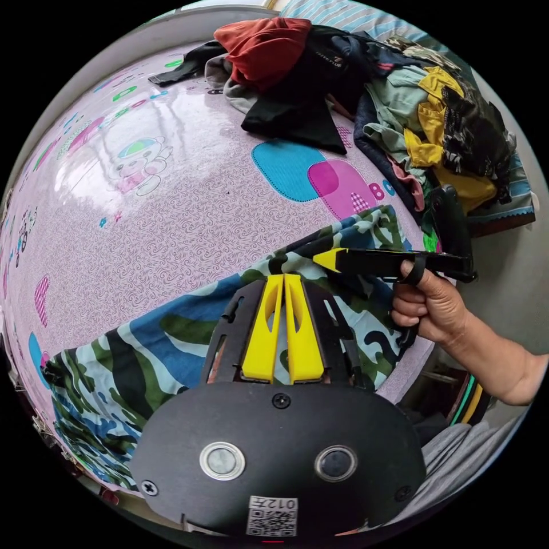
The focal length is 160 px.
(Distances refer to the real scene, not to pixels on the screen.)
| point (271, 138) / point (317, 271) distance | 24.0cm |
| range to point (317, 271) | 19.9cm |
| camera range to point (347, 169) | 25.3cm |
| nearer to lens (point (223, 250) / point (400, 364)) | Point (223, 250) |
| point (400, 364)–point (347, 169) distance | 40.3cm |
